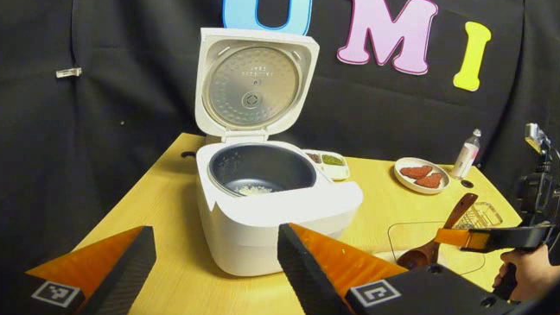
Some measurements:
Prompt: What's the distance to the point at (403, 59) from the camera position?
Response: 0.828 m

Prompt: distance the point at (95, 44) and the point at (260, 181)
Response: 0.769 m

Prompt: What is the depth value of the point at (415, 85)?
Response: 0.863 m

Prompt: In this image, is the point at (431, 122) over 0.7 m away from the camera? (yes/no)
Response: Yes

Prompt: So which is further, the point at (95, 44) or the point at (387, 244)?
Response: The point at (95, 44)

